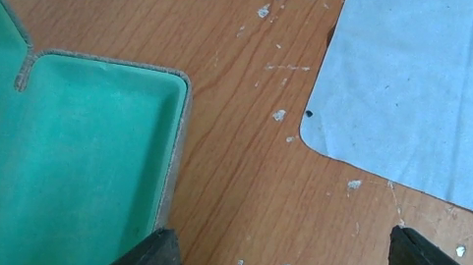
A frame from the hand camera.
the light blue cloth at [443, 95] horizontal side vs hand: right
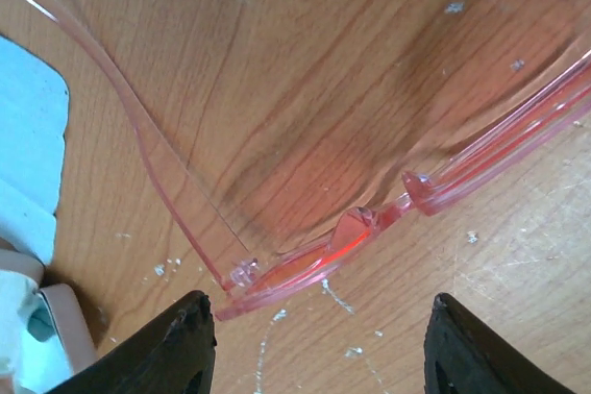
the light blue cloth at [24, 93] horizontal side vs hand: left
